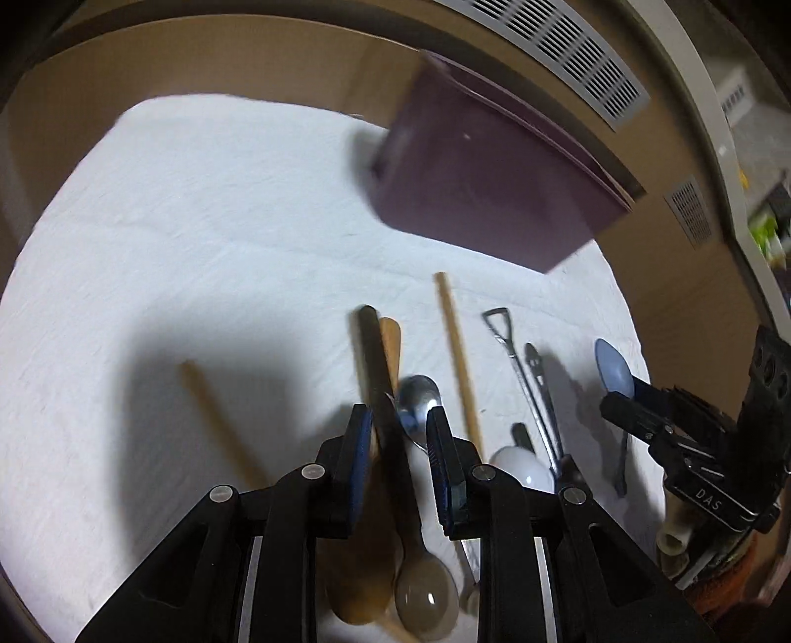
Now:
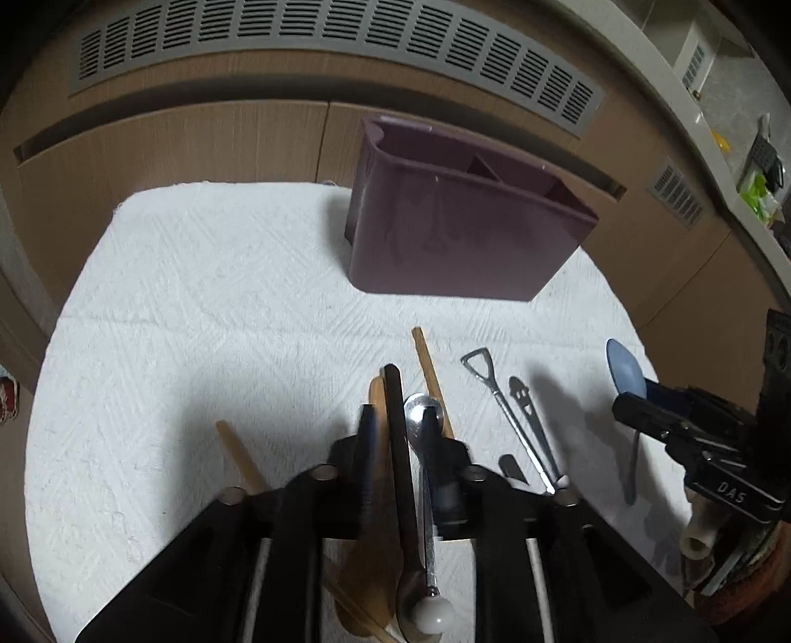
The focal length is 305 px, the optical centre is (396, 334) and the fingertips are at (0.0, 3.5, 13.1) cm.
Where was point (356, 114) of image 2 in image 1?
[401, 53]
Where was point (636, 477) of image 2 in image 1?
[625, 470]
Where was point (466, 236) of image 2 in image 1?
[495, 196]
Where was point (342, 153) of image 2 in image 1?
[376, 90]
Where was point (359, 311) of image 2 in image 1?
[383, 245]
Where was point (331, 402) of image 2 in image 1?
[345, 338]
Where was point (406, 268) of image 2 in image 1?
[432, 213]
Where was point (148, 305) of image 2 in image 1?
[140, 208]
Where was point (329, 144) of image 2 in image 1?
[364, 79]
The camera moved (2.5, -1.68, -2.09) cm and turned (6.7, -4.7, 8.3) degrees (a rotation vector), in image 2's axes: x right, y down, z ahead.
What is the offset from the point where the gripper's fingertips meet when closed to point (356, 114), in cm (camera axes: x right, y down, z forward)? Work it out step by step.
Match in image 1: (401, 53)
Lens distortion: too large to triangulate
Estimated depth ~ 23.4 cm
Right of the camera ~ -3.8 cm
Down from the camera ~ -21.1 cm
From the fingertips = (right, down, depth) - fingertips = (-3.8, -21.1, 23.4) - (0.0, 3.5, 13.1) = (-3.8, -24.6, 10.3) cm
Between the fingers? no
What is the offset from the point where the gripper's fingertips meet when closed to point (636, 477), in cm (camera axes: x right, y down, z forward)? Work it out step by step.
Match in image 1: (625, 470)
Lens distortion: too large to triangulate
Estimated depth ~ 18.8 cm
Right of the camera ~ 21.6 cm
Down from the camera ~ 12.9 cm
From the fingertips = (right, down, depth) - fingertips = (21.6, 12.9, 18.8) - (0.0, 3.5, 13.1) = (21.6, 9.4, 5.7) cm
Between the fingers? no
